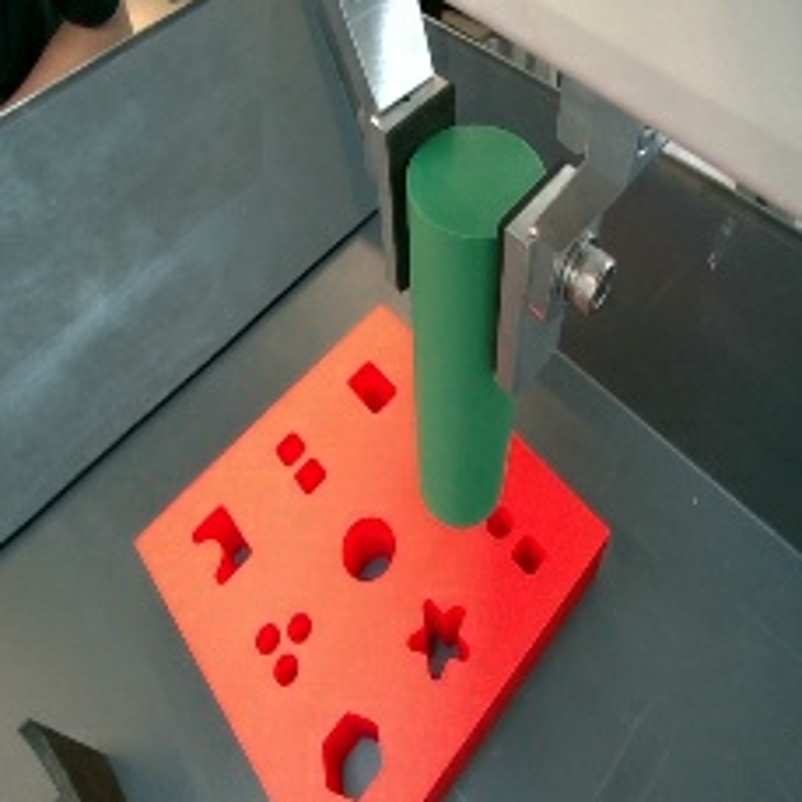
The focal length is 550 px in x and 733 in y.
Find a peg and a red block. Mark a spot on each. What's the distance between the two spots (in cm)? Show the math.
Peg: at (467, 323), depth ≈ 13.1 cm
Red block: at (250, 499), depth ≈ 38.0 cm
Difference across the image ≈ 15.0 cm
Depth difference = 38.0 - 13.1 = 24.9 cm
Distance = sqrt(difference across the image^2 + depth difference^2) = sqrt(15.0^2 + 24.9^2) = 29.1 cm
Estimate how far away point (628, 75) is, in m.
0.07
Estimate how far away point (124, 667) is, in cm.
38.7
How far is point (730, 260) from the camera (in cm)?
34.6
